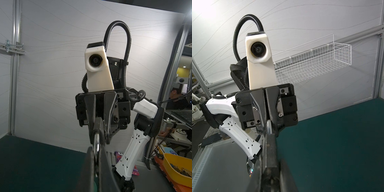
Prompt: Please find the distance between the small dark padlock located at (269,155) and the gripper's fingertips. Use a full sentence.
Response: The distance separating the small dark padlock located at (269,155) from the fingertips is 0.8 inches.

